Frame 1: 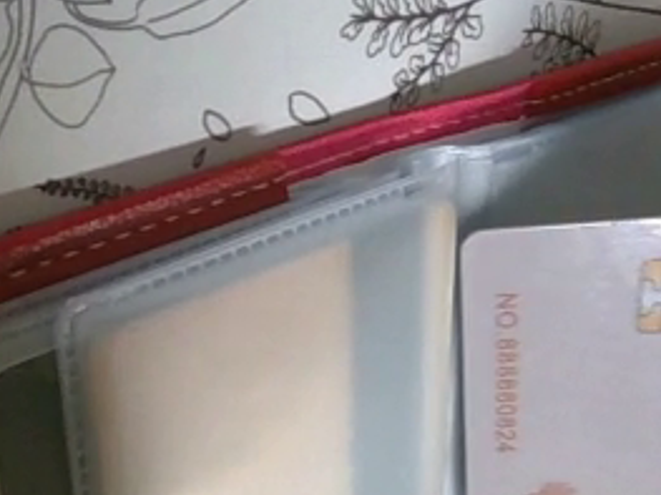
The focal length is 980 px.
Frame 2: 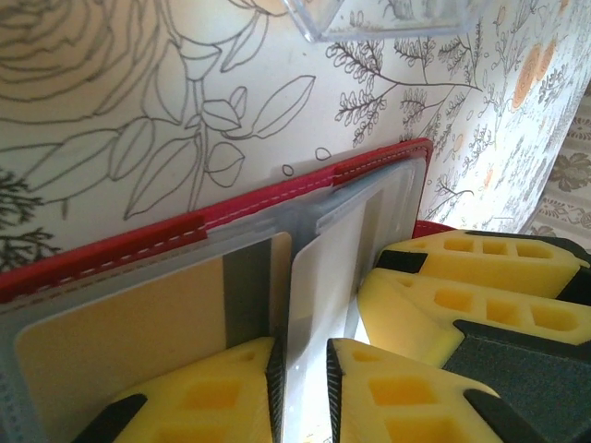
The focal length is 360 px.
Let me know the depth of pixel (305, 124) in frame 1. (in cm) 11.5 cm
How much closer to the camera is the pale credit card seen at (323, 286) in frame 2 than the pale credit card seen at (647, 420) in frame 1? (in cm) 4.2 cm
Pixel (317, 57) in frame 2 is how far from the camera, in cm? 8.0 cm
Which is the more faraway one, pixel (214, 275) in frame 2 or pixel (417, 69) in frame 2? pixel (417, 69) in frame 2
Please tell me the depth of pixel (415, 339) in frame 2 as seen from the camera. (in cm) 9.7 cm
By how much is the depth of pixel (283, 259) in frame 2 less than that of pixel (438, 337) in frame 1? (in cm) 5.2 cm
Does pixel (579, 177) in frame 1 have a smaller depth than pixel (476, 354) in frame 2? no
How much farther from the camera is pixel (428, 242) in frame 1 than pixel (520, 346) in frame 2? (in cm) 4.8 cm
